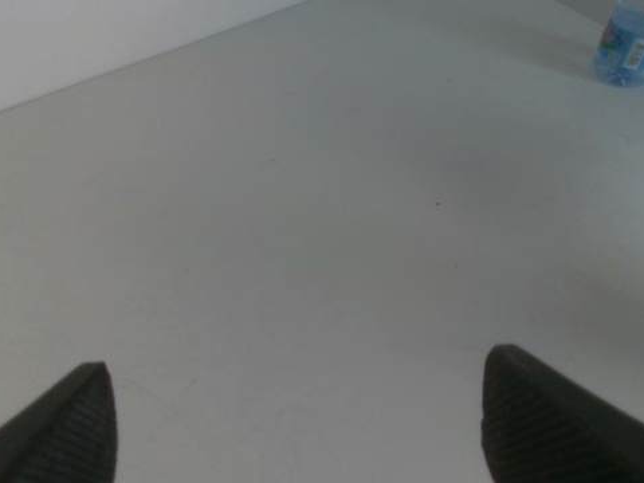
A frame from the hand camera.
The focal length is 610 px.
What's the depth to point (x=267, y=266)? About 0.482 m.
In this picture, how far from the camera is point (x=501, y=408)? About 0.113 m.
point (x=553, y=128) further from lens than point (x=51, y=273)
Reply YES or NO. YES.
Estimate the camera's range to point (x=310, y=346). About 0.434 m.
